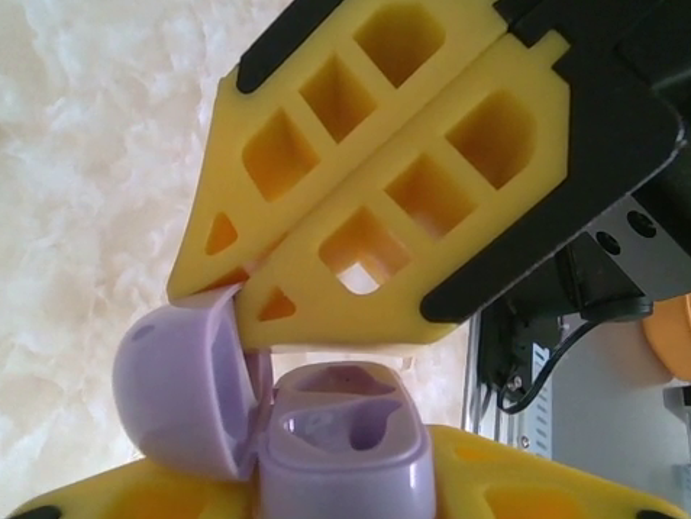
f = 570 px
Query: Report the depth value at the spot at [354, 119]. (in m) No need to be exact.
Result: 0.09m.
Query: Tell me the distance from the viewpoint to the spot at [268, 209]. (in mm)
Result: 83mm.
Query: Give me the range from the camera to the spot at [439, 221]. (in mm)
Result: 82mm.
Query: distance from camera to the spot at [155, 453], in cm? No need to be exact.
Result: 7cm.
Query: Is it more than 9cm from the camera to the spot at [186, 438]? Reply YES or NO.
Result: NO.
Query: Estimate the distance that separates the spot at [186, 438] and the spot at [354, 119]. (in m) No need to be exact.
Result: 0.05m.
